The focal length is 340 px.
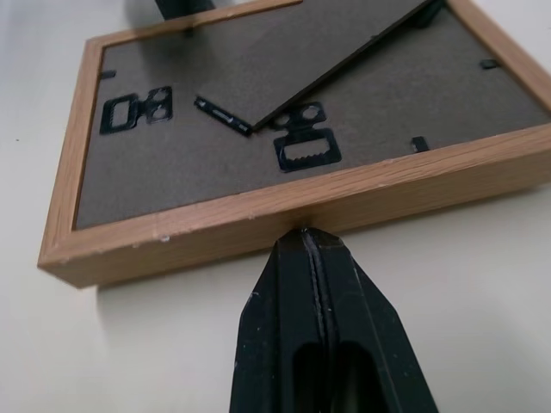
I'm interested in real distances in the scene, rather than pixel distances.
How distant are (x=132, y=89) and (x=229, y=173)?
0.066 metres

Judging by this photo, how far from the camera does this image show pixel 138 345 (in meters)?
0.105

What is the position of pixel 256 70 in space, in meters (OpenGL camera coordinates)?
(-0.005, 0.051, -0.126)

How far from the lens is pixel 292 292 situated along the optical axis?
6.6cm

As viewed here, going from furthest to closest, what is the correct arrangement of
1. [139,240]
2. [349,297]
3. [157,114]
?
[157,114] > [139,240] > [349,297]

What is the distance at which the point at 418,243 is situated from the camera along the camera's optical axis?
0.382 feet

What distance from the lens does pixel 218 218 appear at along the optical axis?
9.2 cm

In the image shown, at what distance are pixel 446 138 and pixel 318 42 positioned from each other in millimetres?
61

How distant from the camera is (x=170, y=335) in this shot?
105 millimetres

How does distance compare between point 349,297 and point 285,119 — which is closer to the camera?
point 349,297

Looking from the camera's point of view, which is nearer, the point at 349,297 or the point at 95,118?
the point at 349,297

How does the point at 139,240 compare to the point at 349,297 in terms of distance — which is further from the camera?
the point at 139,240

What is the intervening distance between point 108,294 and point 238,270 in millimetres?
45

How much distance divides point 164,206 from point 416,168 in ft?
0.235

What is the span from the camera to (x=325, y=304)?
64 millimetres

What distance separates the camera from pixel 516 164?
96mm

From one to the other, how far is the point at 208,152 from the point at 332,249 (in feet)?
0.172

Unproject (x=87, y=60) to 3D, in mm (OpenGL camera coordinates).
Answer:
(-82, 65, -149)

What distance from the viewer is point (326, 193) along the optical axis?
0.093 meters

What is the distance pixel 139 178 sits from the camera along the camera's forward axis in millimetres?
105

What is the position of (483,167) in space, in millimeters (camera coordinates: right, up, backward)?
(59, 11, -94)

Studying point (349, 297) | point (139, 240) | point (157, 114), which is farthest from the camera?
point (157, 114)

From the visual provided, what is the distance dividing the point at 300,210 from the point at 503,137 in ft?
0.207
